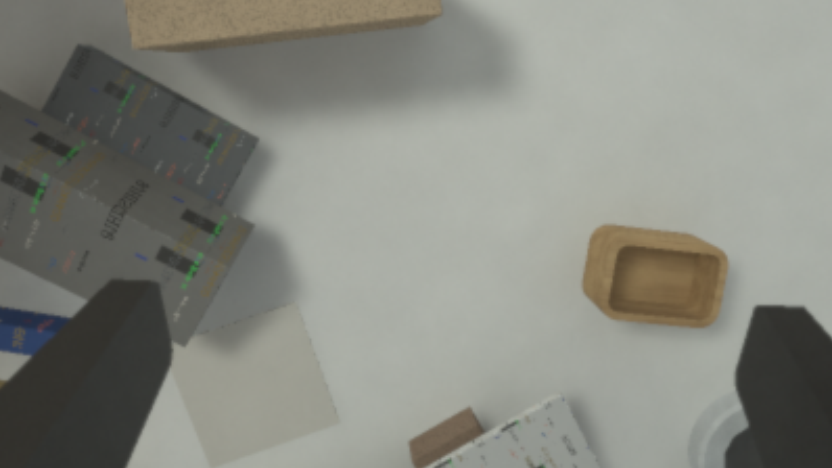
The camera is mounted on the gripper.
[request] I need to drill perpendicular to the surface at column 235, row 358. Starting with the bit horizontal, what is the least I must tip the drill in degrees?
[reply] 90 deg.
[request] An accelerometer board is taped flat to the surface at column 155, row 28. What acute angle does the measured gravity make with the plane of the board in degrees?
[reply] 90 deg.
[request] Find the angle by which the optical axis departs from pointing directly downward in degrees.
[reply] 14 deg.
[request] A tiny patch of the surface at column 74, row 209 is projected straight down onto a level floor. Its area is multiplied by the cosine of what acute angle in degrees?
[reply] 23 deg.
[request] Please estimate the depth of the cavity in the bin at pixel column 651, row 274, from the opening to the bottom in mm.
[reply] 35 mm.
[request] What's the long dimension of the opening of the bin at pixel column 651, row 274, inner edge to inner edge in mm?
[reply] 74 mm.
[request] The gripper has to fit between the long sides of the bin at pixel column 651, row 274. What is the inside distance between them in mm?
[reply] 46 mm.
